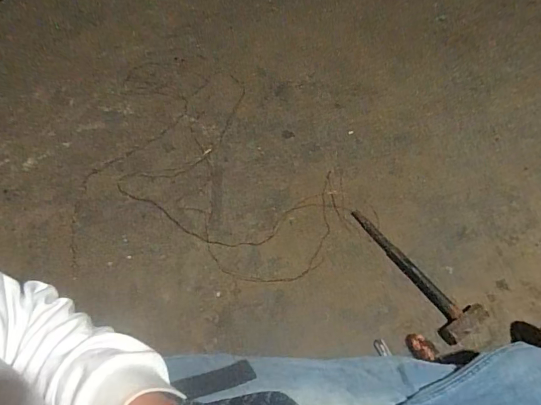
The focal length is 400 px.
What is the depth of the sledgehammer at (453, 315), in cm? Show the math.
Edges: (350, 213), (487, 317)
Actual size parallel to the image plane ≈ 38.6 cm
Apparent size = √((487 - 350)² + (317 - 213)²) = 172 px
Depth = focal length · actual size / apparent size = 400 · 38.6 / 172 = 89.8 cm
